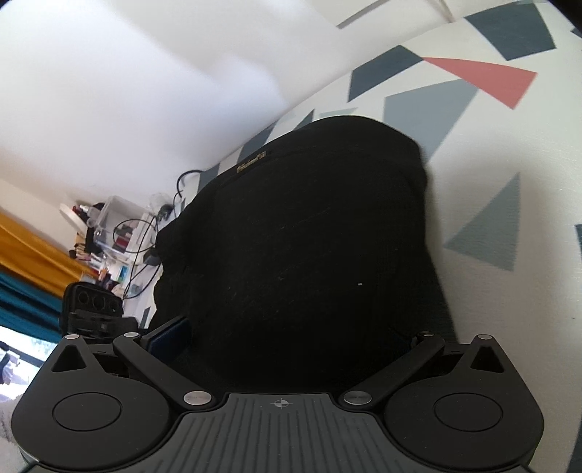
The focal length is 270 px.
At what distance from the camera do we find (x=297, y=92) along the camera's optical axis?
1.170 feet

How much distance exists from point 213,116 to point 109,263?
2.764 ft

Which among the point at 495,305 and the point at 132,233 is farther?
the point at 132,233

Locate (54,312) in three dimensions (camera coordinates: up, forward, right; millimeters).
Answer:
(-330, 1097, -1213)

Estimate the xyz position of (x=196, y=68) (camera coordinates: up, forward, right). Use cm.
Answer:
(28.2, 33.7, -12.2)

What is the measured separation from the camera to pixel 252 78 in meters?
0.35

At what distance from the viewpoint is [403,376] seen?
65mm

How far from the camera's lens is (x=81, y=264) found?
1275mm

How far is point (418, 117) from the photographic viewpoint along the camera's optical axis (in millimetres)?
186

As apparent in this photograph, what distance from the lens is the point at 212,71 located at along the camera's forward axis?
341 millimetres

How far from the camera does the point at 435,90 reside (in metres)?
0.18

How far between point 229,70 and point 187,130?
190 millimetres

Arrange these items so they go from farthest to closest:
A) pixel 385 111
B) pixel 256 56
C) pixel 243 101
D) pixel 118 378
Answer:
pixel 243 101
pixel 256 56
pixel 385 111
pixel 118 378

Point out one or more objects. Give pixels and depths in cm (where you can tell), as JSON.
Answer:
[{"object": "patterned bed cover", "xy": [490, 153], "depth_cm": 12.7}, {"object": "small woven label", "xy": [251, 163]}]

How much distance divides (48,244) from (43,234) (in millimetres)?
73

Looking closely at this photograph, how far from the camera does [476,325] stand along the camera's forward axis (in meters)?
0.11

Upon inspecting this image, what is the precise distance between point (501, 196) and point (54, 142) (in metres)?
0.98

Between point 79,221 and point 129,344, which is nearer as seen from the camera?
point 129,344
